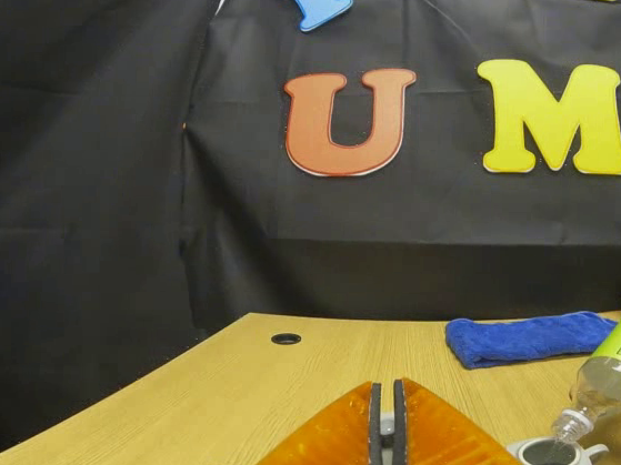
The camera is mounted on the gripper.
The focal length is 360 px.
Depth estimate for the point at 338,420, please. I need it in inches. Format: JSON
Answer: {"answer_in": 4.4}
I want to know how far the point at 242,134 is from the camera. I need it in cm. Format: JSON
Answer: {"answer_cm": 84.3}
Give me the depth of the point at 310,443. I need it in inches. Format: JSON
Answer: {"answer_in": 3.8}
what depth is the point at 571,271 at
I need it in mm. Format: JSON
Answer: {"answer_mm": 570}
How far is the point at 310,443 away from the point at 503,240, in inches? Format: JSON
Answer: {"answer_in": 25.7}
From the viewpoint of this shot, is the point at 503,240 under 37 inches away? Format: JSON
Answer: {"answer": true}
